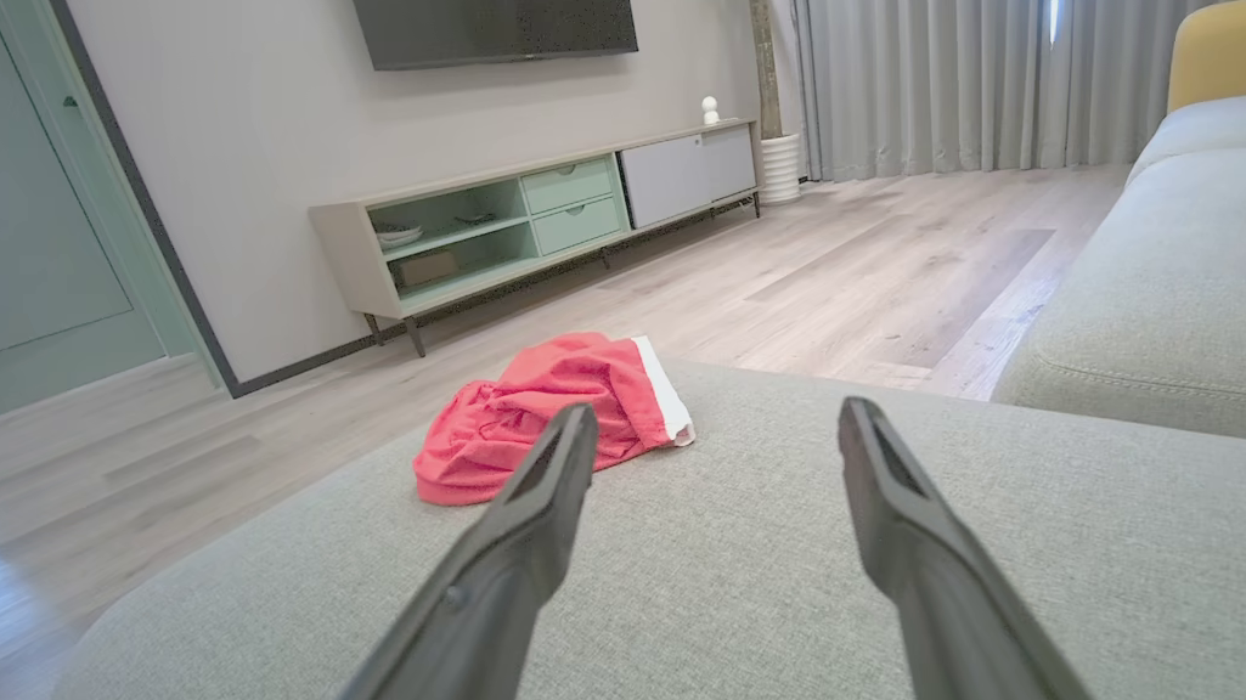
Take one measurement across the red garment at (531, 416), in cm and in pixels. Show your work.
Actual span ~ 17.8 cm
Endpoints: (423, 449), (665, 377)
Span in the image = sqrt((665 - 423)**2 + (449 - 377)**2) = 252 px
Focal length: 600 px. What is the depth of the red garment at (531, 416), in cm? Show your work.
Depth = focal length * actual span / span in the image = 600 * 17.8 / 252 = 42.4 cm
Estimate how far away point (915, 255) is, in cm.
205.6
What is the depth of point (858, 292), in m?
1.796
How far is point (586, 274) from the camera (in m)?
2.583
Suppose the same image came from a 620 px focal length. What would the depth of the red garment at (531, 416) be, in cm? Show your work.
Depth = focal length * actual span / span in the image = 620 * 17.8 / 252 = 43.8 cm
